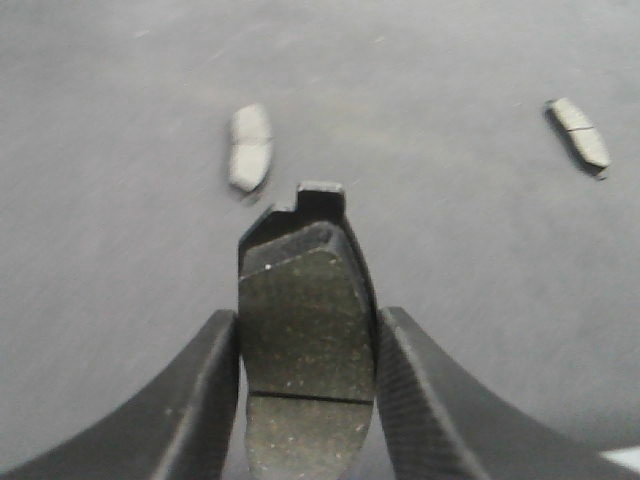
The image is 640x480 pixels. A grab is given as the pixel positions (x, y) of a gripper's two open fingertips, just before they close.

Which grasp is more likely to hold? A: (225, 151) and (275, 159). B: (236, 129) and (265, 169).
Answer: A

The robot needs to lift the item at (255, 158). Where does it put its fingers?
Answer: [[221, 150], [278, 154]]

